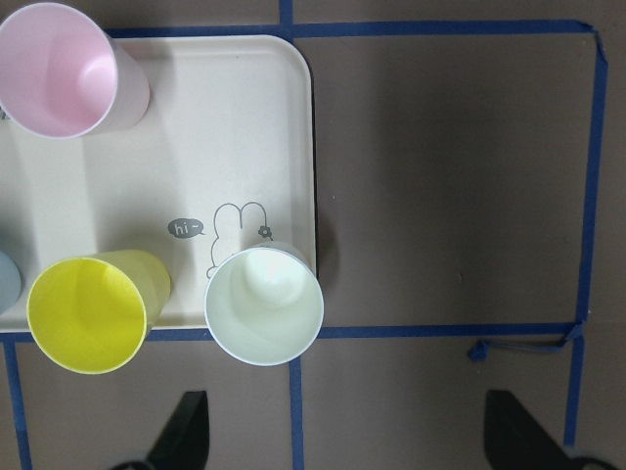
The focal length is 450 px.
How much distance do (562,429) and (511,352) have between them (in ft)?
0.287

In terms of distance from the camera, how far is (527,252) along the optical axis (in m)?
0.366

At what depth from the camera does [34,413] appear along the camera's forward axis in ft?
1.266

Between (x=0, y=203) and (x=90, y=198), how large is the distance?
71mm

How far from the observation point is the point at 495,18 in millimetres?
336

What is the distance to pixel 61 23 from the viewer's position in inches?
10.62

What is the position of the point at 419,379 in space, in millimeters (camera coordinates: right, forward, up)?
(88, 384, -121)

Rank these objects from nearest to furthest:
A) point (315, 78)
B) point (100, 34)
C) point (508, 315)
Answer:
point (100, 34) < point (315, 78) < point (508, 315)

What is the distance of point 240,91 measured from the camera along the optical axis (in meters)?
0.340

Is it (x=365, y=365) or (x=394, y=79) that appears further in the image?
(x=365, y=365)

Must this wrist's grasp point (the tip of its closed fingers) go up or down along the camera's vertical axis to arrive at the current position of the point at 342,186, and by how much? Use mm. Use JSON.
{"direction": "up", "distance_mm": 97}

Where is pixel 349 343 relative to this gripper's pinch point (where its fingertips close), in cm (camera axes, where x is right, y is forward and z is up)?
(1.6, 21.8, -3.1)

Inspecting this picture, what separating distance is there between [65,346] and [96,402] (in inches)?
4.36

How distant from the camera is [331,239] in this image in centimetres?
36.3

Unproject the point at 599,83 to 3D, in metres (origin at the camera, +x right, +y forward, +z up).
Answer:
(0.216, 0.344, 0.117)

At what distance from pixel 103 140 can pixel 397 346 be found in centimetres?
28.5

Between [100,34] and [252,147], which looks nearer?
[100,34]

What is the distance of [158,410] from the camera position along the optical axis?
1.269 feet

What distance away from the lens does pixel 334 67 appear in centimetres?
34.1

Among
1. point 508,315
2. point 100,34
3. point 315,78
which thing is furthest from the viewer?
point 508,315

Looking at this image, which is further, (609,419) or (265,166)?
(609,419)

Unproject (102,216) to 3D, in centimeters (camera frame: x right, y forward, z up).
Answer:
(-16.7, 35.6, 1.6)

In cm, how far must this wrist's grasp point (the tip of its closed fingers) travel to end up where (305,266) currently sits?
12.8

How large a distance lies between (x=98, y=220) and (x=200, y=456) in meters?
0.272

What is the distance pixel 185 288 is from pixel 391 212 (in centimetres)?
17.7

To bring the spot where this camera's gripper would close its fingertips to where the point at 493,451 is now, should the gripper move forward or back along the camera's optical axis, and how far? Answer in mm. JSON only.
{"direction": "back", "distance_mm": 21}

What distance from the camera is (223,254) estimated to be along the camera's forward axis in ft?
1.190
